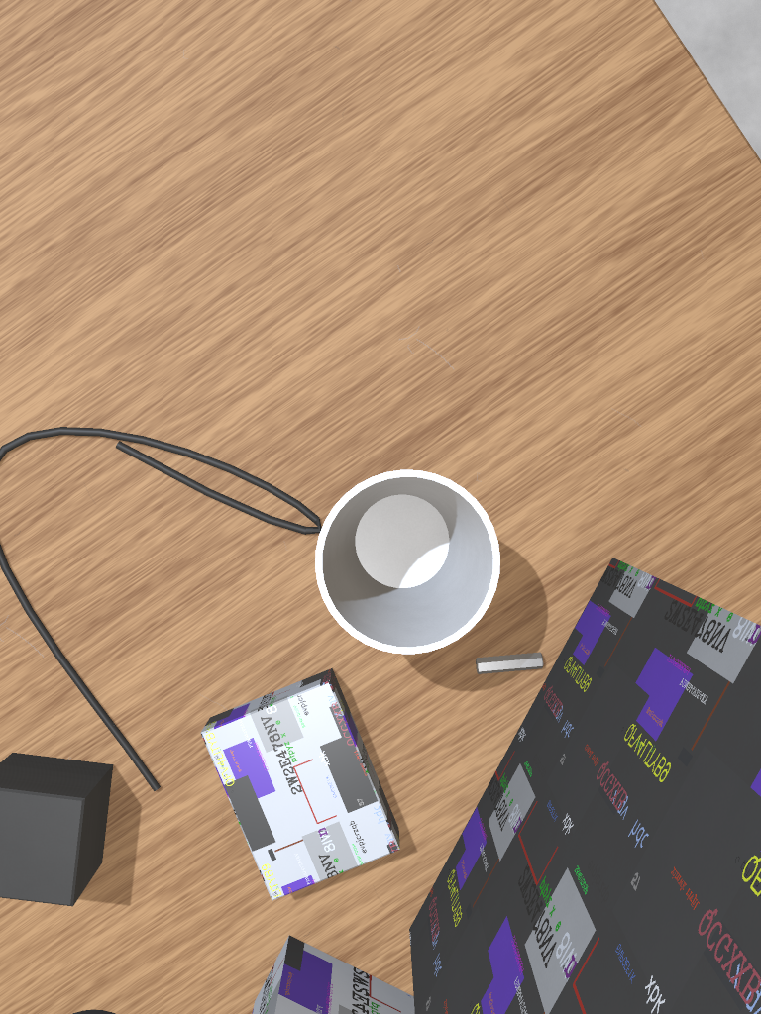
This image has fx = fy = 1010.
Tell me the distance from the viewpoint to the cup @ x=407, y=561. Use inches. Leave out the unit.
20.1
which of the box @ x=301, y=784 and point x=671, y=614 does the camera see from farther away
box @ x=301, y=784
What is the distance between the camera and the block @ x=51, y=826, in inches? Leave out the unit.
18.4
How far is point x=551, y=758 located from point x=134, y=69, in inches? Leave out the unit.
15.2
